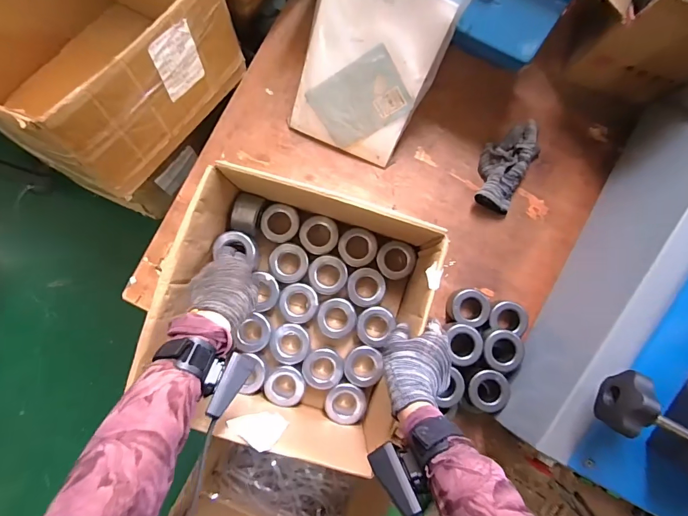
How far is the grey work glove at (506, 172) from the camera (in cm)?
64.6
